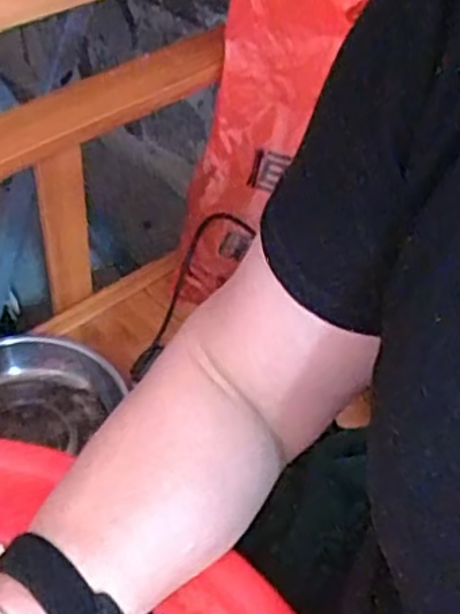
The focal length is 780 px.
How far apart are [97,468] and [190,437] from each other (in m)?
0.05

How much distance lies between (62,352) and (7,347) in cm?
5.2

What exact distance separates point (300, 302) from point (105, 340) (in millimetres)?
480

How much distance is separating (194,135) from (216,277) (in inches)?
25.31

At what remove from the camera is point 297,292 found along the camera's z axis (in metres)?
0.34

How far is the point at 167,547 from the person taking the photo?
1.192 feet

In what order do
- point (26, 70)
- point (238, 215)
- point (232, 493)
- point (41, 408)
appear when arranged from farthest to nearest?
point (26, 70) → point (238, 215) → point (41, 408) → point (232, 493)

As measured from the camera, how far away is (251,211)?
2.601 ft

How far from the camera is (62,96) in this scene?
71.8 centimetres

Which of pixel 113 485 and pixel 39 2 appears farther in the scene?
pixel 39 2

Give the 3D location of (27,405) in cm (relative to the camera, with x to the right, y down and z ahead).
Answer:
(-18.8, 9.1, 72.0)

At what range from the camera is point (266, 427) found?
0.40 meters

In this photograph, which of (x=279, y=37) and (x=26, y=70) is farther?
(x=26, y=70)

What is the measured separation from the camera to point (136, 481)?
0.37 m

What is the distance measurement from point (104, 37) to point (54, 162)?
0.70 metres

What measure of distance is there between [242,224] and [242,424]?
425mm

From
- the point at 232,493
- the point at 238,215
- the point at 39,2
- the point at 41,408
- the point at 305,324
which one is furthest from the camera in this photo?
the point at 238,215

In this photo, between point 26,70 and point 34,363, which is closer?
point 34,363

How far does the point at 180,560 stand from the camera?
1.213ft

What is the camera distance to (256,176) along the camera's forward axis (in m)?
0.79

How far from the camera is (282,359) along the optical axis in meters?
0.36

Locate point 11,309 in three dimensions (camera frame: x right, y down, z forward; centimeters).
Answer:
(-30.9, 0.4, 109.2)

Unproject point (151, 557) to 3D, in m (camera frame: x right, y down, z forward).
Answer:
(-0.036, 0.115, 0.361)
